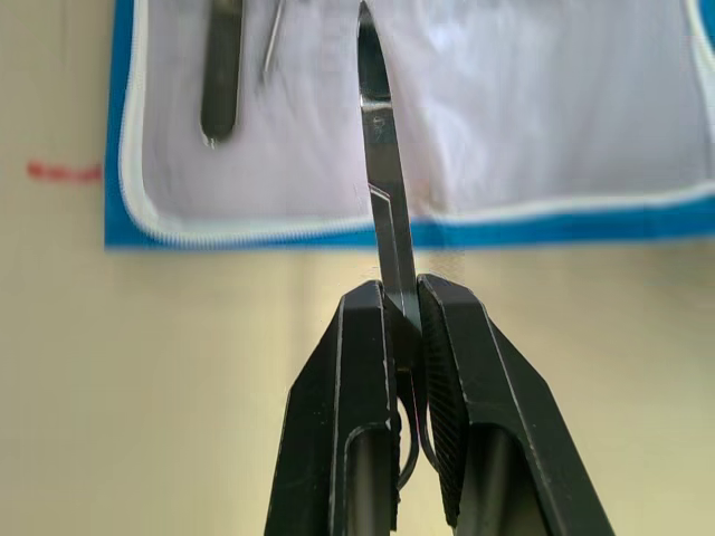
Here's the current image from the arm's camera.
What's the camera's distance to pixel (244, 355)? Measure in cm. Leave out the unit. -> 13
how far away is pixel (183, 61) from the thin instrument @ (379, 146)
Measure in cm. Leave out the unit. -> 7
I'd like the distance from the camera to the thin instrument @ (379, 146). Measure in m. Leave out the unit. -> 0.11
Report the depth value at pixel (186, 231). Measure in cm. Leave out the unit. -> 13
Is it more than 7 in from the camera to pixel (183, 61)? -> Nope
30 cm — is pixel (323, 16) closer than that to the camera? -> Yep
